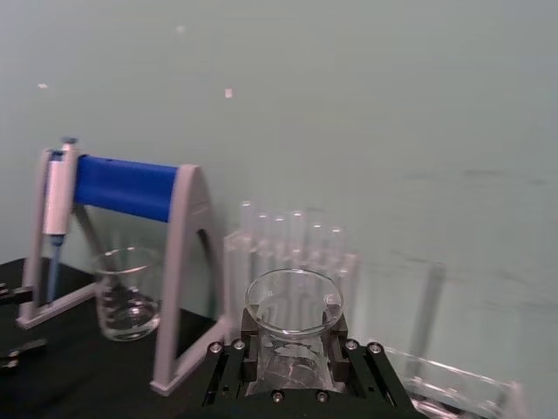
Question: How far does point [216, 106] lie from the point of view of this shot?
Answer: approx. 47.0cm

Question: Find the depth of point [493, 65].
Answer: approx. 31.6cm

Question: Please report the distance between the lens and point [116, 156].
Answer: approx. 59.0cm

